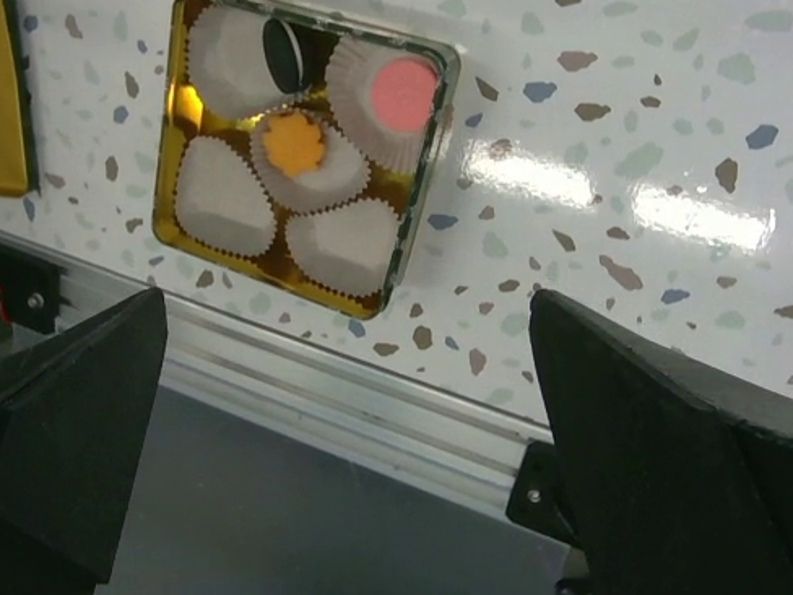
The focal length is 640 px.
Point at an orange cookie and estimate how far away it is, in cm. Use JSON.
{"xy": [294, 140], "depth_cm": 41.8}
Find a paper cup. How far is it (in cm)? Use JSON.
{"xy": [221, 208], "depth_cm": 45.9}
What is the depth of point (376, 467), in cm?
50.1
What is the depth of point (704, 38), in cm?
34.0
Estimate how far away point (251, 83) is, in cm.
43.0
